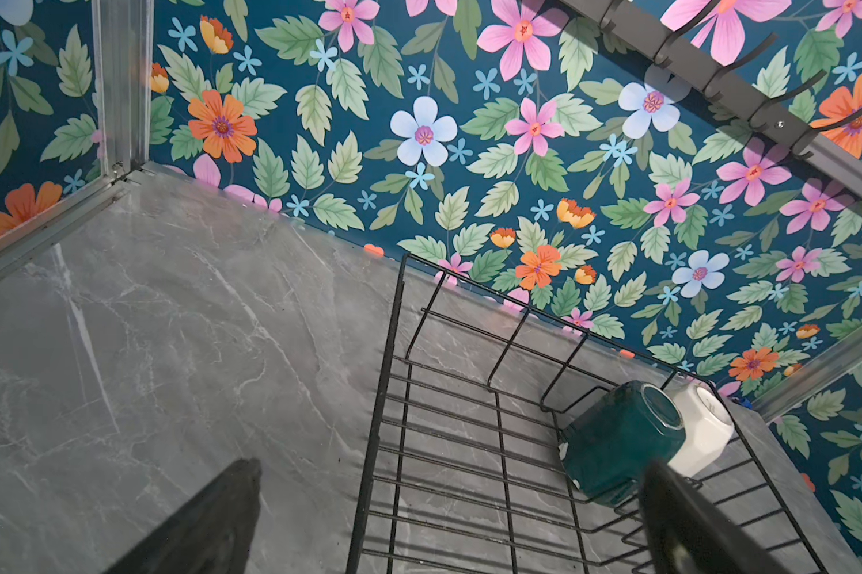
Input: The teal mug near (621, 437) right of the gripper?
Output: Yes.
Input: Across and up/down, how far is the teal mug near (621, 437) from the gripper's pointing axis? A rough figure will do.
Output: Right: 7 inches, down: 9 inches.
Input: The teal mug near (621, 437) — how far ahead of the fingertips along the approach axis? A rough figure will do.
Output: 8 inches.
